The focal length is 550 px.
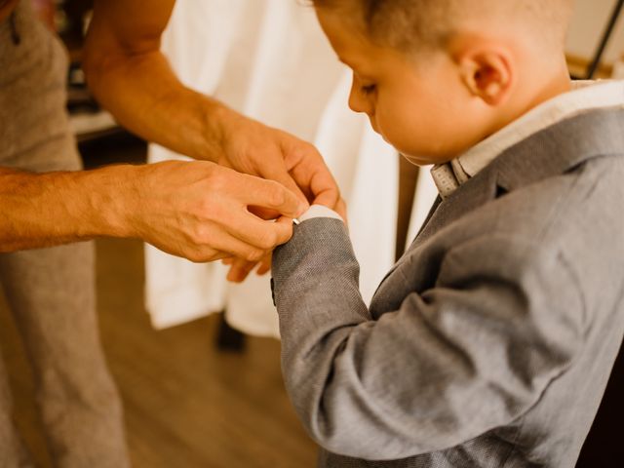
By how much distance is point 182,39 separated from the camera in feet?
3.39

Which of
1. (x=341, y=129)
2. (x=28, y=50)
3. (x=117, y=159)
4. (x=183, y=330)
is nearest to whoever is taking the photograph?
(x=28, y=50)

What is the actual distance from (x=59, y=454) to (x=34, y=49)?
700 mm

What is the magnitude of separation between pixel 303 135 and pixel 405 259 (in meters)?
0.61

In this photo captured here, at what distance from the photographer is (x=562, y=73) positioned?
0.45 metres

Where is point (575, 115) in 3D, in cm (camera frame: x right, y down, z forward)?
(19, -9, 40)

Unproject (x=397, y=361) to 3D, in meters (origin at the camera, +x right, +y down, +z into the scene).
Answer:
(0.06, 0.09, 0.40)

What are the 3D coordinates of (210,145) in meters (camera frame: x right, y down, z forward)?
(-0.15, -0.13, 0.79)

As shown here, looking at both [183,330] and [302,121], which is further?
[183,330]

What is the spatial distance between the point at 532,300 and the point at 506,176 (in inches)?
4.4

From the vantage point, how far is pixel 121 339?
140 centimetres

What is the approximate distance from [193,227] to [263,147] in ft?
0.67

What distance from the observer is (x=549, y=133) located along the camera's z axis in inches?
15.8

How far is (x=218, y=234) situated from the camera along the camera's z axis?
56 centimetres

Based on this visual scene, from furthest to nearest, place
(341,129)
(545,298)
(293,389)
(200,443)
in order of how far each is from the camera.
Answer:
(200,443) > (341,129) > (293,389) > (545,298)

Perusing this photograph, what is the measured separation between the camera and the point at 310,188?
695 mm

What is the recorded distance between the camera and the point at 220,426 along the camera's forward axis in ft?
3.96

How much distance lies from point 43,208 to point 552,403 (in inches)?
21.7

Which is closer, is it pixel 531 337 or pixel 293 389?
pixel 531 337

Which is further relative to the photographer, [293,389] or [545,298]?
[293,389]

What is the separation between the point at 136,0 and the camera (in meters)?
0.79

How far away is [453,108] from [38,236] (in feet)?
1.56

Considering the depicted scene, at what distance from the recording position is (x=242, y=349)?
140 centimetres
